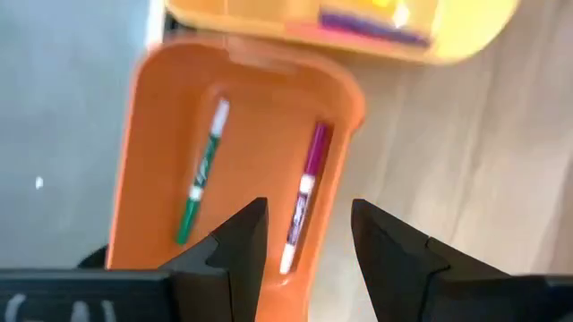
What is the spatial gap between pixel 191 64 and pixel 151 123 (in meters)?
0.05

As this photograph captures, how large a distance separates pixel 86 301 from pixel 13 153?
67.09 inches

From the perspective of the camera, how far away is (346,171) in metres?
0.25

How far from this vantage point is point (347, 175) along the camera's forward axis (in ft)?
0.81

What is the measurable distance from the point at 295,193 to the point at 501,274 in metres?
0.20

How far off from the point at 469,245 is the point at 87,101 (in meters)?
1.39

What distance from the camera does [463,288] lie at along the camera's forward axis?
51 millimetres

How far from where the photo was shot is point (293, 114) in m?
0.24

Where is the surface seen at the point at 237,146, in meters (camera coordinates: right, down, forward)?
(-0.044, -0.015, 0.251)

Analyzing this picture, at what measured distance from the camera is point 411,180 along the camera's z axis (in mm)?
242

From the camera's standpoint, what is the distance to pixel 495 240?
23.8 cm

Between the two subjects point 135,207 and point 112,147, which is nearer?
point 135,207

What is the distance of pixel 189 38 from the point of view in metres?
0.17

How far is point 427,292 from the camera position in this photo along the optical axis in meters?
0.06

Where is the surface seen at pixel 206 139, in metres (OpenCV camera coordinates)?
(-0.071, -0.021, 0.250)

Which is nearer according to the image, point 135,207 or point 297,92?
point 135,207

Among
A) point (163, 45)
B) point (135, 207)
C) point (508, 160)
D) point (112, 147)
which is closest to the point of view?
point (163, 45)
